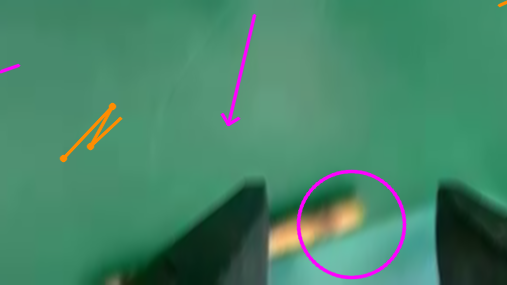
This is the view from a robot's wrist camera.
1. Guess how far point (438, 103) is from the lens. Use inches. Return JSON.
{"result_in": 6.1}
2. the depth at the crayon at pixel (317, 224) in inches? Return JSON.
{"result_in": 6.9}
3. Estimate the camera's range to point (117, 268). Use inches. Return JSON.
{"result_in": 7.1}
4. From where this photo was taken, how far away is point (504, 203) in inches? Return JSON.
{"result_in": 7.0}
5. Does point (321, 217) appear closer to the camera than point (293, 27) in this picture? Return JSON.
{"result": false}
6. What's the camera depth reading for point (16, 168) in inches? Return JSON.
{"result_in": 6.2}
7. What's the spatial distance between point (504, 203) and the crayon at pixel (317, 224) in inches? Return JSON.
{"result_in": 2.4}
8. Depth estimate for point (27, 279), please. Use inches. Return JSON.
{"result_in": 7.1}
